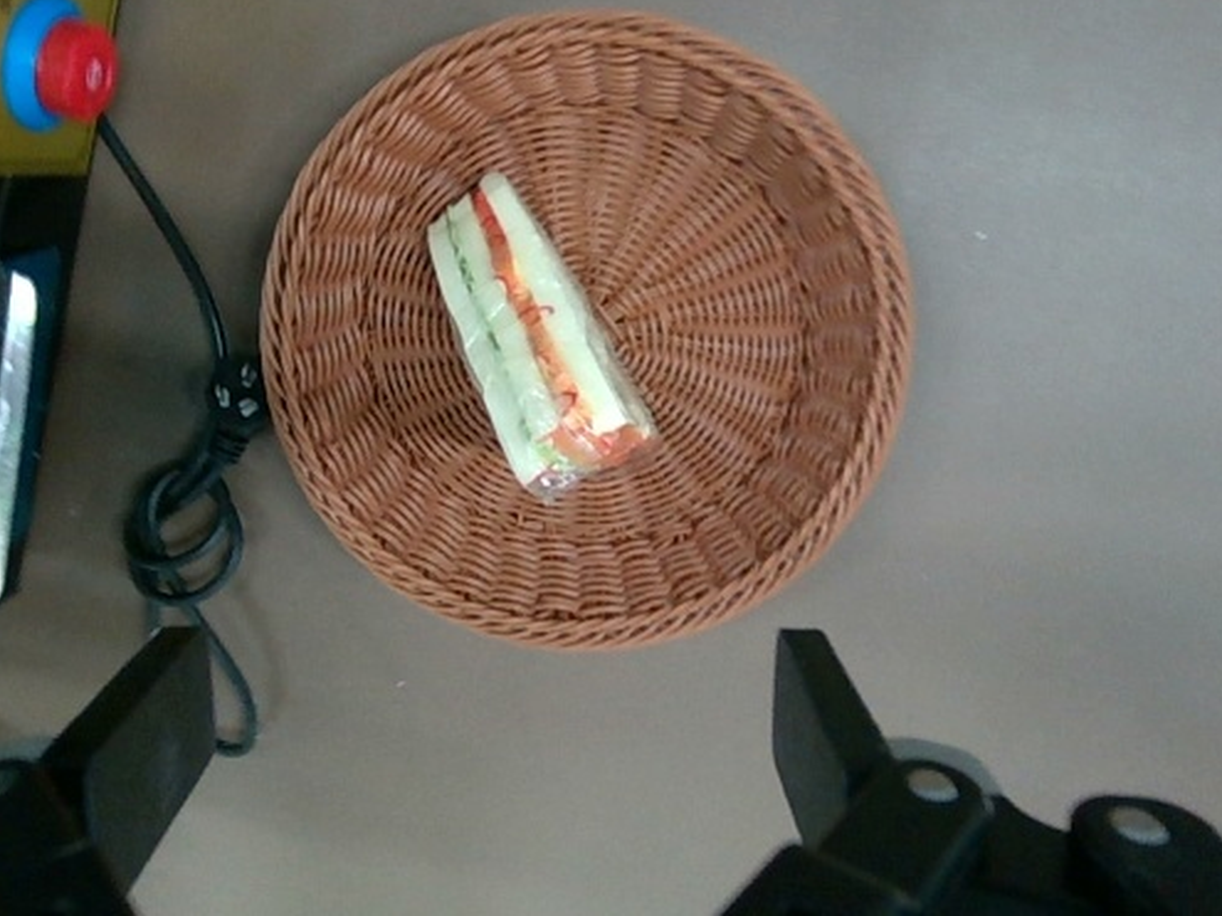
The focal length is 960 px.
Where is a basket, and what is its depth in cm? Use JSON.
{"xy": [727, 235], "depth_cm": 45.7}
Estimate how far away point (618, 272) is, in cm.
46.2
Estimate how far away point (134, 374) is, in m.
0.496
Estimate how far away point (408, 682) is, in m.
0.523
